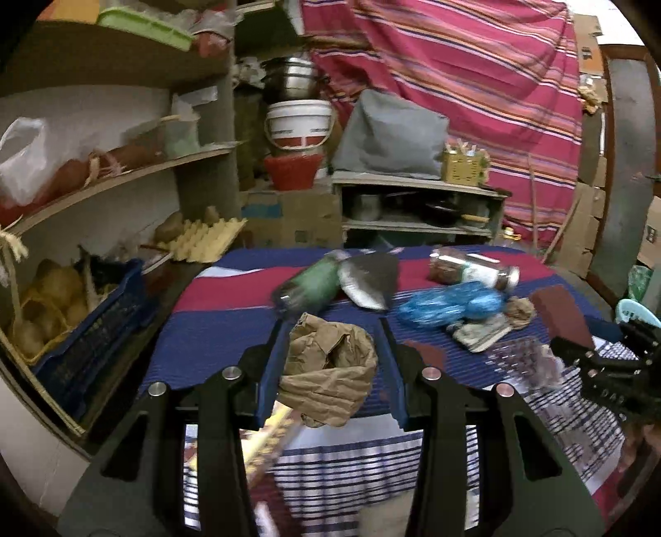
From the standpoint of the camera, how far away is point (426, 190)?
40.97 inches

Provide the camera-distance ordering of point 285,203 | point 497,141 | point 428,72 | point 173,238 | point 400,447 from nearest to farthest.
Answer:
point 400,447
point 173,238
point 285,203
point 428,72
point 497,141

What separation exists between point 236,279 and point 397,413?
371 mm

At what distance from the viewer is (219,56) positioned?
542mm

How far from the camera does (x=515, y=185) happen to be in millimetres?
1235

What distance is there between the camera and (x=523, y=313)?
27.3 centimetres

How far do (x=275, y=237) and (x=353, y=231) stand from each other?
0.385 m

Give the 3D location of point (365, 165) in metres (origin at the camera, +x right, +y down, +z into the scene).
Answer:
(0.155, -0.432, 1.073)

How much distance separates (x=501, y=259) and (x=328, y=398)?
48.4cm

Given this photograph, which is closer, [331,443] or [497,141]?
[331,443]

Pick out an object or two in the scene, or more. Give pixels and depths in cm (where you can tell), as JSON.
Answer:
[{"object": "crumpled brown paper bag", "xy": [331, 368]}, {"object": "striped hanging cloth", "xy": [475, 83], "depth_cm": 96.3}, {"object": "table", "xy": [223, 314], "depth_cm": 33.0}]

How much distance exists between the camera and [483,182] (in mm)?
1014

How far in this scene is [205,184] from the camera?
81.9 cm

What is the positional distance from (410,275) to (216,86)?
845 millimetres

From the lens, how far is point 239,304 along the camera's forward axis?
0.351 meters

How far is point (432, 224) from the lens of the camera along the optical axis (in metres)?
1.052

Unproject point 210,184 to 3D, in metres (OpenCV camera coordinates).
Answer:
(-0.429, -0.283, 0.816)

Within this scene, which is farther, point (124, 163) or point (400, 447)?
point (124, 163)
